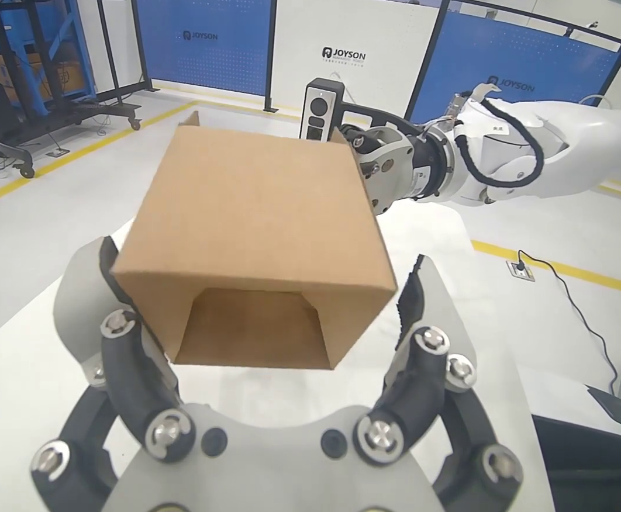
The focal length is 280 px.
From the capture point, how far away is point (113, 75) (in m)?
2.30

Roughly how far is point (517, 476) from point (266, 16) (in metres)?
3.23

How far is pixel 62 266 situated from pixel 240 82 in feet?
8.60

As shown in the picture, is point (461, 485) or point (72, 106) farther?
point (72, 106)

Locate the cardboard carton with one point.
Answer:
[256, 211]

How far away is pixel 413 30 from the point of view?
7.398 feet

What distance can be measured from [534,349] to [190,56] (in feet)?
11.99

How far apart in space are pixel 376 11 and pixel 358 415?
300.5cm

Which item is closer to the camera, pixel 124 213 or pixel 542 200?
pixel 124 213

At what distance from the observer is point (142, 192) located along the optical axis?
150.6 cm

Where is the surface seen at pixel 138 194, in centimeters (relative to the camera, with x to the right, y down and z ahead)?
(-98.8, -35.1, 148.2)

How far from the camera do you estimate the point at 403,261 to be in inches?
19.30

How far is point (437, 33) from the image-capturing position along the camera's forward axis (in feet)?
7.34

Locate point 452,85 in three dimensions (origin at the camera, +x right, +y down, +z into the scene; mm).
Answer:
(1251, -1503, 2492)

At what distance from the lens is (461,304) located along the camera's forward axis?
44.5cm

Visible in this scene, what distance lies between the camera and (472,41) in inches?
88.41

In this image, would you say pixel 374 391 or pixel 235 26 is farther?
pixel 235 26

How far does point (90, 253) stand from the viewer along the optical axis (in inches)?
3.43
